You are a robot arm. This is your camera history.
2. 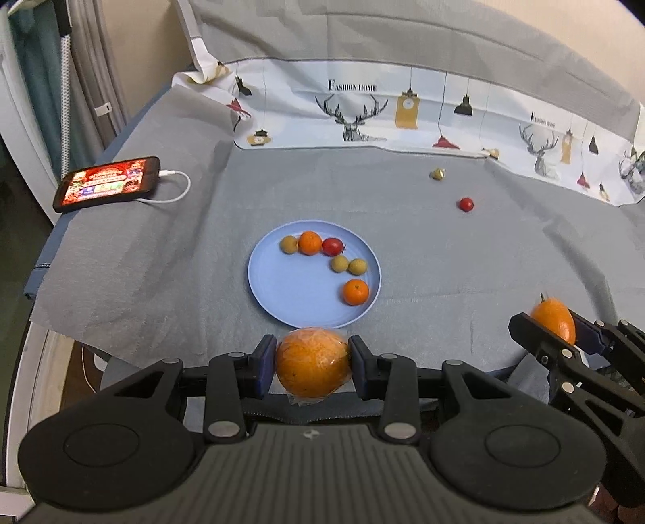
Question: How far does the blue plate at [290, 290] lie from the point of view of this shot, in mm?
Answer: 438

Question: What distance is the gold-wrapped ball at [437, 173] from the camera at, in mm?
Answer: 608

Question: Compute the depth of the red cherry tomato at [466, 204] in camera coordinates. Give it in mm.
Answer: 561

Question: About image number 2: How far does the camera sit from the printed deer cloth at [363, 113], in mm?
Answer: 703

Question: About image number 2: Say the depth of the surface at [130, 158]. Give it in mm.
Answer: 360

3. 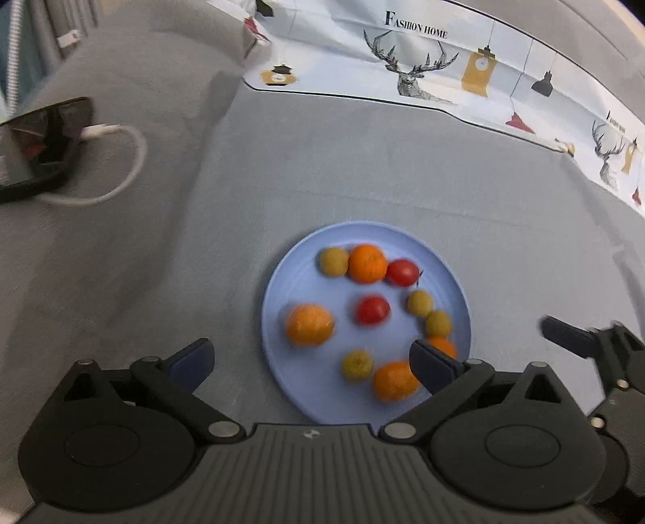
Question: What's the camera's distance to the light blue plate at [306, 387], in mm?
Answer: 232

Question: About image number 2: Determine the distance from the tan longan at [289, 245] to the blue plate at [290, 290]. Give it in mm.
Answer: 76

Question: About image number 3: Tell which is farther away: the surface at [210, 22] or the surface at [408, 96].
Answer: surface at [408, 96]

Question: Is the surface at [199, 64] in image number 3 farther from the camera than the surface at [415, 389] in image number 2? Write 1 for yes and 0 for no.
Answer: 1

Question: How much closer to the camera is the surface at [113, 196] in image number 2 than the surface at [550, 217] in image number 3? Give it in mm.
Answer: 65

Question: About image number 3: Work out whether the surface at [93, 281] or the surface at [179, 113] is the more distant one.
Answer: surface at [179, 113]

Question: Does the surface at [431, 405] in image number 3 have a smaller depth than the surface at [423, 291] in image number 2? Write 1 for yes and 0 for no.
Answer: 1

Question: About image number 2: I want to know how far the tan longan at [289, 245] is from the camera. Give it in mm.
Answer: 469

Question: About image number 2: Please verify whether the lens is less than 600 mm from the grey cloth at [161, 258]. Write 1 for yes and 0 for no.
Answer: 1

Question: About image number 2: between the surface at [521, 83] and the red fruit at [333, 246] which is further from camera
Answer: surface at [521, 83]

